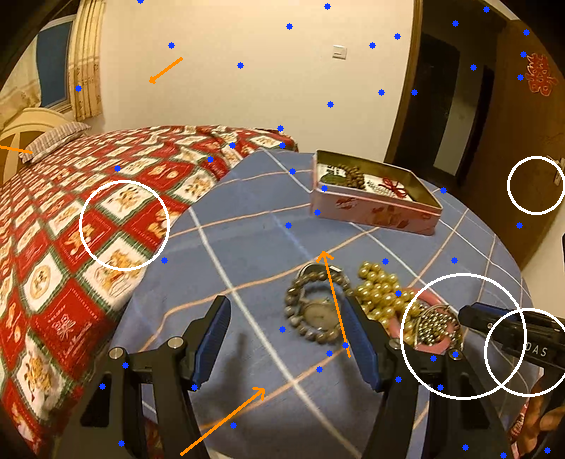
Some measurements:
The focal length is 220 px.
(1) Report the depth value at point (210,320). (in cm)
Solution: 9.3 cm
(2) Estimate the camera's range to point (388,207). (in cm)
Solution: 26.2 cm
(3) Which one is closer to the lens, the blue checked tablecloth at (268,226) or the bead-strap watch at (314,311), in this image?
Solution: the bead-strap watch
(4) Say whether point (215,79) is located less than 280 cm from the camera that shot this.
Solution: yes
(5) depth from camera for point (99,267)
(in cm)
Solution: 18.1 cm
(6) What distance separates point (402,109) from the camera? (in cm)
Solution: 106.5 cm
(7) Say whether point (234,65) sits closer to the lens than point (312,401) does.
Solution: no
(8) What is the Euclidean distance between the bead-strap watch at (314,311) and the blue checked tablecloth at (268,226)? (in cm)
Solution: 12.5 cm
